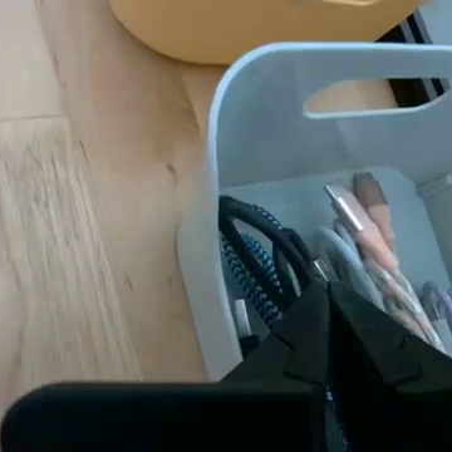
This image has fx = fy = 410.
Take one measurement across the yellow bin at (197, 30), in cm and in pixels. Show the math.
Real span ~ 10.4 cm
Opposite edges: (131, 32), (386, 32)
Span in the image = 386 - 131 = 255 px
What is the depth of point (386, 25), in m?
0.166
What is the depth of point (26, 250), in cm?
13.0
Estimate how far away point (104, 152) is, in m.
0.148
